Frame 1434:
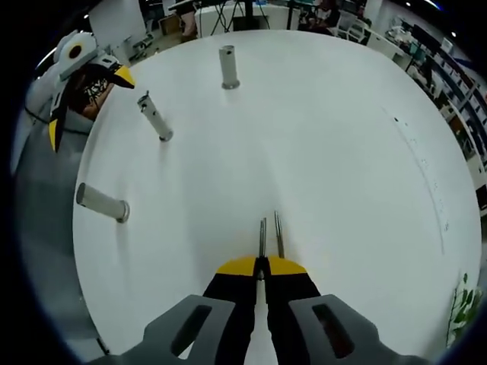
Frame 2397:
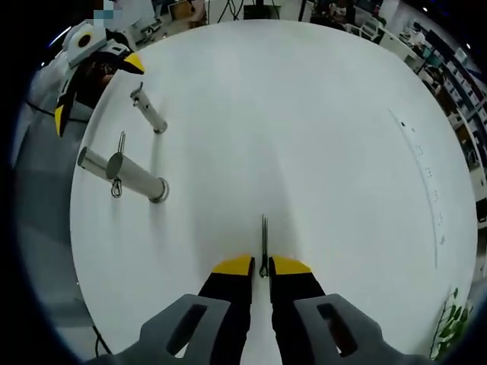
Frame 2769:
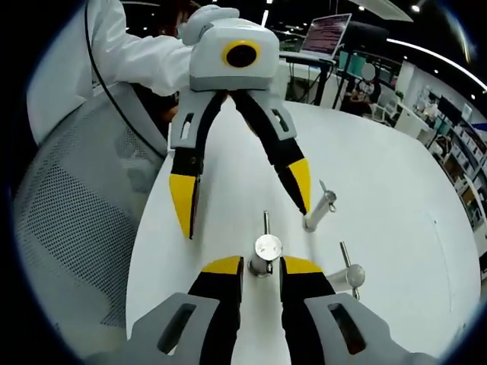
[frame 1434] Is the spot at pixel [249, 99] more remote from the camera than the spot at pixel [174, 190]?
yes
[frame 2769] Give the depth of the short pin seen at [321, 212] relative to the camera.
It's about 153mm away.
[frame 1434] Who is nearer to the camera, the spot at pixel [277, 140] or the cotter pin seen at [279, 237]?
The cotter pin seen at [279, 237], it seems.
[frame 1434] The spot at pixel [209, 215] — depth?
The depth is 135mm.
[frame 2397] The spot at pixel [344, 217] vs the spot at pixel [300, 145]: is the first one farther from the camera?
no
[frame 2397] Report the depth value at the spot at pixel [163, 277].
About 114mm from the camera.
